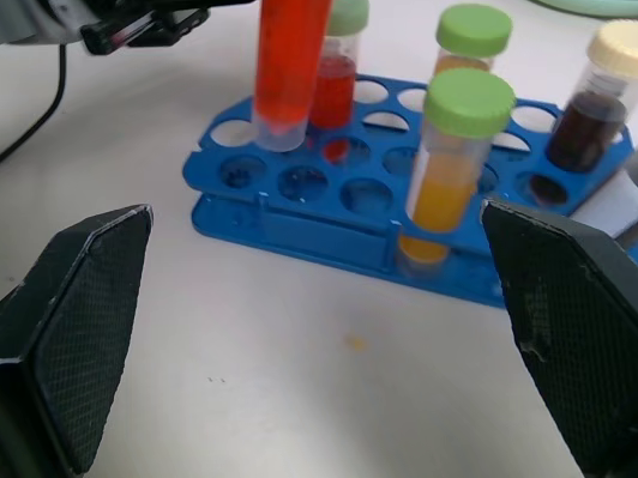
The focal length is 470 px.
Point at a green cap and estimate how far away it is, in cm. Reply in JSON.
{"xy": [468, 101], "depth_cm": 18.7}
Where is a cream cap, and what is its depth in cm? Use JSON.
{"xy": [626, 47], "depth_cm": 20.7}
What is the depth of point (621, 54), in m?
0.208
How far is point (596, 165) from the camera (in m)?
0.256
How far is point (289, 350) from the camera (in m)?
0.230
